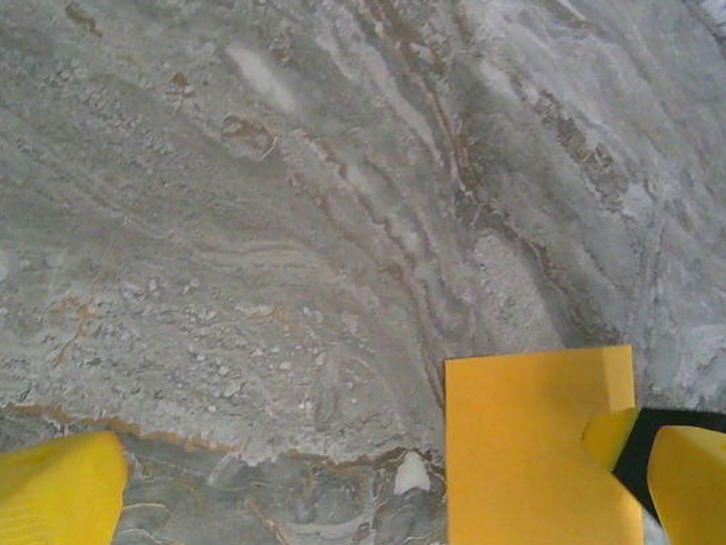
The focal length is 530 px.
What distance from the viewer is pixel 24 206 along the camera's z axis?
153 millimetres

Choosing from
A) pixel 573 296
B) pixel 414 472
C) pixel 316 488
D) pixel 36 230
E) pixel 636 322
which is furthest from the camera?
pixel 636 322

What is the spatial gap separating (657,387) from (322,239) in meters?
0.315

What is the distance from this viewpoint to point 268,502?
192 mm

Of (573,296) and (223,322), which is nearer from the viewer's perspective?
(223,322)

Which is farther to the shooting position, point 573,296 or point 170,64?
point 573,296

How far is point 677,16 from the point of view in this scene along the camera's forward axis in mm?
492

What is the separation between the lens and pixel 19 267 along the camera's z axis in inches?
5.96

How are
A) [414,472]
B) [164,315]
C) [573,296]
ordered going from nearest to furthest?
[164,315] < [414,472] < [573,296]

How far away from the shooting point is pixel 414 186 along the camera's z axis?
9.91 inches

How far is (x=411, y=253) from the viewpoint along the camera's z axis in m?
0.247

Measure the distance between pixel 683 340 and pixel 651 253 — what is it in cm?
8.6

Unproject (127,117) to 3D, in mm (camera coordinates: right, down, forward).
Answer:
(-77, -51, 173)

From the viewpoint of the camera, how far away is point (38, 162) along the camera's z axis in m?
0.156

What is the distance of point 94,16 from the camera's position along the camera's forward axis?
169mm

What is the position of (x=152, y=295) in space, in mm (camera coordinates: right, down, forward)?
(-69, 7, 173)

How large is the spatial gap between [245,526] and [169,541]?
0.087 feet

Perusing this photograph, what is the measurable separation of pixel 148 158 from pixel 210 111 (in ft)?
0.100

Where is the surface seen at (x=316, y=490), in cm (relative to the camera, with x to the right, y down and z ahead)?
(-1.8, 8.4, 20.5)

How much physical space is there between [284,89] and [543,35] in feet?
0.693

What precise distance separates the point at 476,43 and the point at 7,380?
269 mm

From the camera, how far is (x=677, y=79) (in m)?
0.477

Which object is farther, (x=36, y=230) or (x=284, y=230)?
(x=284, y=230)
